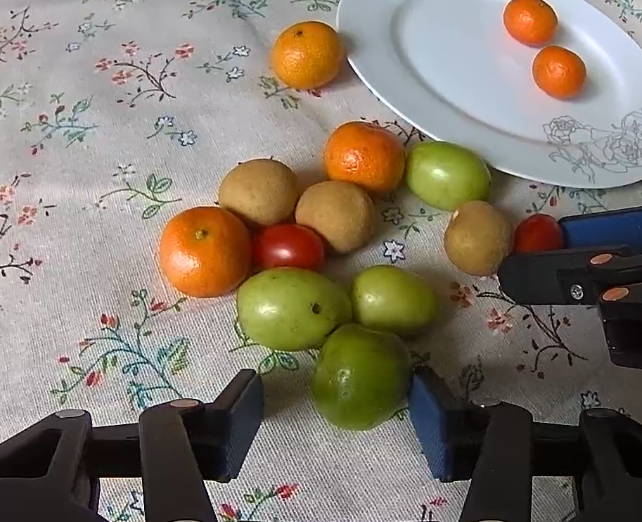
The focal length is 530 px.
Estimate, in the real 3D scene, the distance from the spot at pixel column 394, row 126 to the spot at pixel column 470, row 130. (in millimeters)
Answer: Approx. 36 millimeters
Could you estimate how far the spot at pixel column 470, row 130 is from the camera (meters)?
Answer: Approx. 0.224 meters
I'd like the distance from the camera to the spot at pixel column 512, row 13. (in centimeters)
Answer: Approx. 26.8 centimeters
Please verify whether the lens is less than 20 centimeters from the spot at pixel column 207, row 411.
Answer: Yes
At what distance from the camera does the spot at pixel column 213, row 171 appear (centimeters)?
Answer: Approx. 21.7 centimeters
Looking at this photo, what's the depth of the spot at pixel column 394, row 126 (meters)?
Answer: Approx. 0.238 meters
